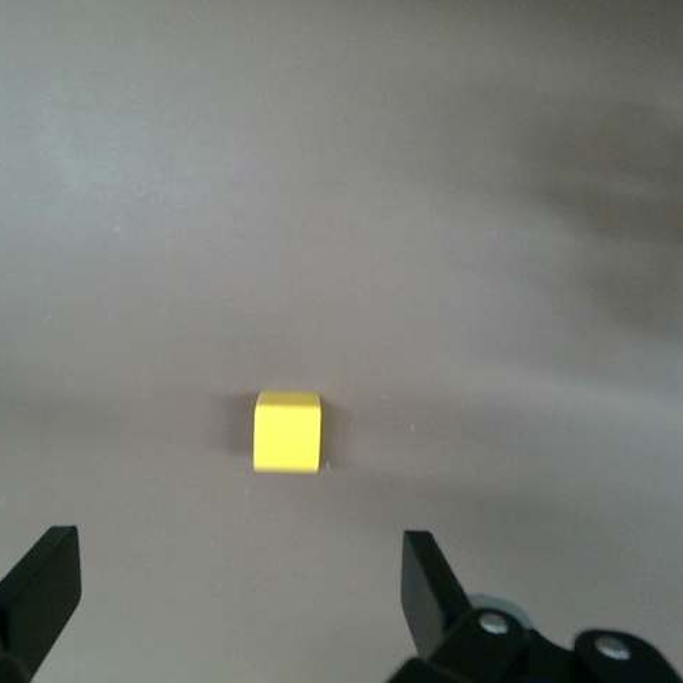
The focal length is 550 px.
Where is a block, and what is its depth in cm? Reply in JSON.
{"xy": [286, 416], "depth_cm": 40.7}
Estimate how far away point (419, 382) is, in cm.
44.7
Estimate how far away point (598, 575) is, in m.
0.463
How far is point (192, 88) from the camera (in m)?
0.424
